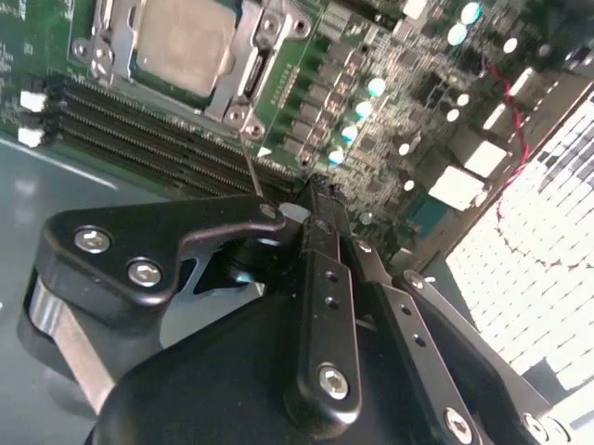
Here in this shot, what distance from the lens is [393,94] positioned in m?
0.186

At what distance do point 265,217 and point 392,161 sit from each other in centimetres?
12.1

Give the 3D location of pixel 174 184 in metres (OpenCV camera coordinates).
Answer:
(-0.071, -0.022, 0.218)

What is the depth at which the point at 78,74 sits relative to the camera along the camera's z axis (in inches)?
7.40

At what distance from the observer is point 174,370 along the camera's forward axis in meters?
0.059

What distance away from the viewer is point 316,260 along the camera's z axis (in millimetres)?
94

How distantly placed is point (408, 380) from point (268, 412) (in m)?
0.029

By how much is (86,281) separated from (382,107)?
16.6 cm

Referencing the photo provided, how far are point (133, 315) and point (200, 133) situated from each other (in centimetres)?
15.3

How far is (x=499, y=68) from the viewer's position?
0.566ft

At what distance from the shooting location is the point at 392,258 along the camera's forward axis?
0.695 ft

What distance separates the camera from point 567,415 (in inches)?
4.07

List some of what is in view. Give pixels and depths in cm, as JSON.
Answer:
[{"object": "silvery cpu cover", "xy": [246, 68], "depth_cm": 17.7}, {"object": "thin metal lever", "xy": [249, 162], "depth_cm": 20.3}]

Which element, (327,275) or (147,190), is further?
(147,190)

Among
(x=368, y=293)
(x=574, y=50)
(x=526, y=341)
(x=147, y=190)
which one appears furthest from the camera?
(x=147, y=190)

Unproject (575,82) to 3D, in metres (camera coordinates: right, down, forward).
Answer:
(0.119, -0.059, 0.154)

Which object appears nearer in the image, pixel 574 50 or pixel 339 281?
pixel 339 281

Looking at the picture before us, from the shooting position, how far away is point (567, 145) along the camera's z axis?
14.8cm
